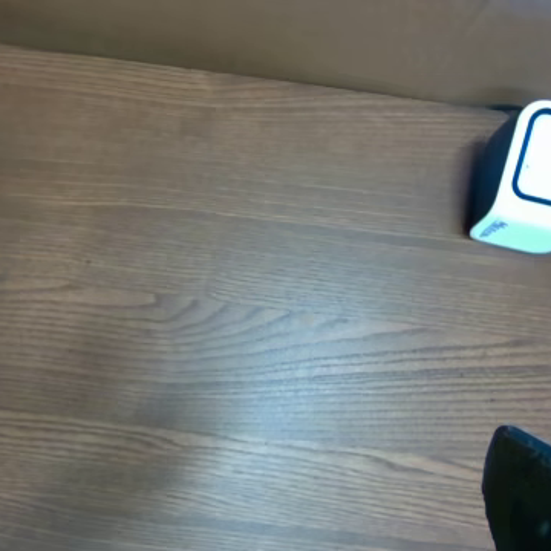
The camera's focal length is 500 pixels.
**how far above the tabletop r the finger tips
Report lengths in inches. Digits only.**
14.7

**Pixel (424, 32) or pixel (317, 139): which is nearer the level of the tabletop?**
pixel (317, 139)

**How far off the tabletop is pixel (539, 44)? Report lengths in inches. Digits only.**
3.8

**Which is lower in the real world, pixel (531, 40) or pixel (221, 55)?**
pixel (221, 55)

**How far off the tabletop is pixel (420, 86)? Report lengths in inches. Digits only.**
0.7

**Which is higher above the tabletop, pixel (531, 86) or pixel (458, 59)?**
pixel (458, 59)

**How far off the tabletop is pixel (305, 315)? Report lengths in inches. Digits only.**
0.0

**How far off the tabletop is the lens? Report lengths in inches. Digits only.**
18.7

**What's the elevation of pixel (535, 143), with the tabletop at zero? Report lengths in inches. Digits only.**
3.1

